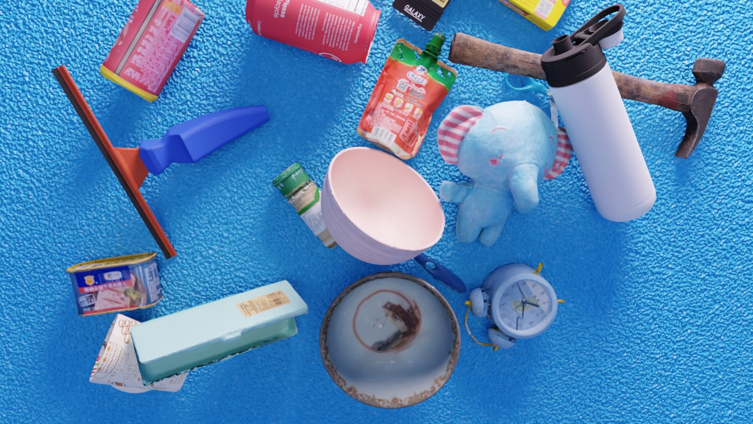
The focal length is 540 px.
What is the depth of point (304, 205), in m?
0.64
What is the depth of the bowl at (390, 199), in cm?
62.4
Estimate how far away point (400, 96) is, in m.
0.63
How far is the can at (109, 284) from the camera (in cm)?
65.5
